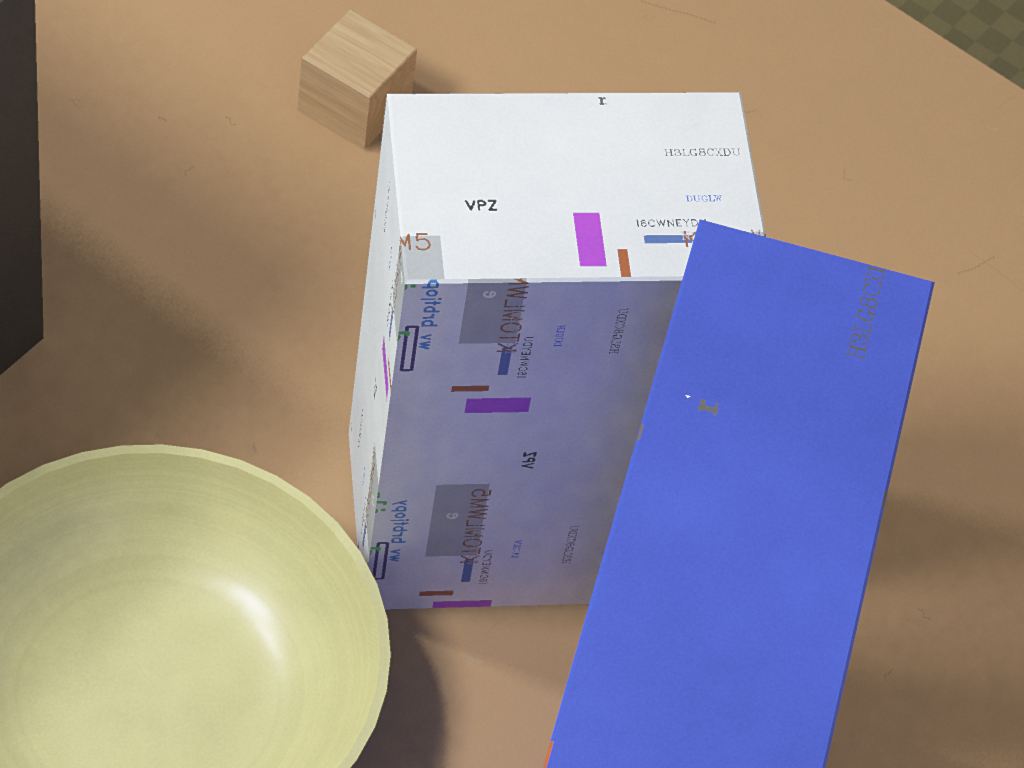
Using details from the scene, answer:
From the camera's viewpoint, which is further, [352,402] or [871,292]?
[352,402]

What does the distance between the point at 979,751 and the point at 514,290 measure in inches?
9.09

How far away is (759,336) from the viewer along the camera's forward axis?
2.530ft

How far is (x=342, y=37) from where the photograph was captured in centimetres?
105.6

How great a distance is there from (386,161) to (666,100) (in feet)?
0.258

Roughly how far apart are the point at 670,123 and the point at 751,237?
0.087 meters

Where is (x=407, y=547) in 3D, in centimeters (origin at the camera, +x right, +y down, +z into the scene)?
(-3.1, 4.8, 93.4)

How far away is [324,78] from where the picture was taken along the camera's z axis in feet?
3.445

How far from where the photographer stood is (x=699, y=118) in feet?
2.850

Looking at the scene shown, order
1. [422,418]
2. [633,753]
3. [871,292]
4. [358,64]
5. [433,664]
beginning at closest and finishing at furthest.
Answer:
[633,753], [871,292], [422,418], [433,664], [358,64]

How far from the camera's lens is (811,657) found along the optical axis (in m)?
0.720

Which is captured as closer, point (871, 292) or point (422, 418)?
point (871, 292)

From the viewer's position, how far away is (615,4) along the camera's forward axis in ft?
3.658

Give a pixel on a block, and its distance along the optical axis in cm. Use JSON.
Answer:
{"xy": [354, 77], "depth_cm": 104.7}

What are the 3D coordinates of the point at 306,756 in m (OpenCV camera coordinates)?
(-0.059, 0.108, 0.917)

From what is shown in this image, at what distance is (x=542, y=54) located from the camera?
3.602 feet

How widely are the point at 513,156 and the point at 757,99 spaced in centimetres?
25.9

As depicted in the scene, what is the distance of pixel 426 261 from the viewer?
83.1 centimetres
